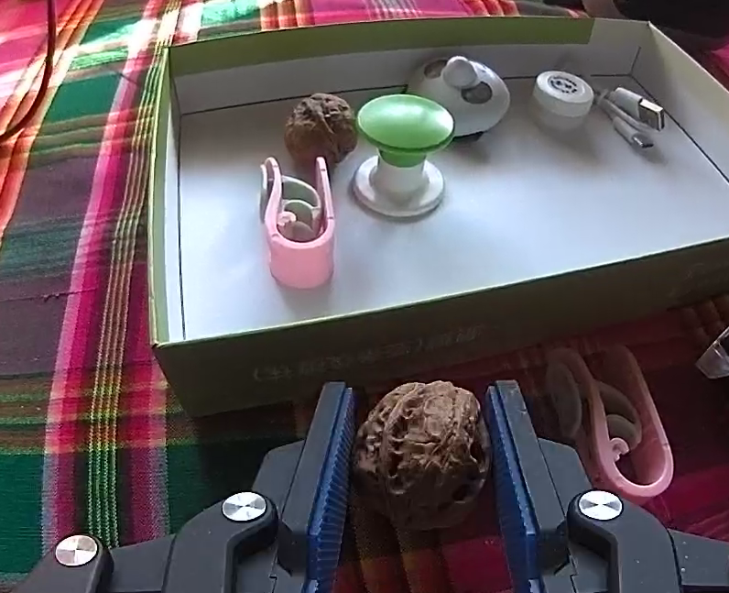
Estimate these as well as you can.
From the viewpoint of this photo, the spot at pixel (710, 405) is 15.4 centimetres away.
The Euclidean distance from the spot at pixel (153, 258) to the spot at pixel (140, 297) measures 4.5 centimetres.
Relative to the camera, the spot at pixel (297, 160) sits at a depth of 20.3 centimetres.
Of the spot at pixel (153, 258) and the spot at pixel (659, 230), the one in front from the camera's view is the spot at pixel (153, 258).
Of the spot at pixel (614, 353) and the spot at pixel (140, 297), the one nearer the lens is the spot at pixel (614, 353).
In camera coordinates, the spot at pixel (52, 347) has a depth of 16.2 centimetres.
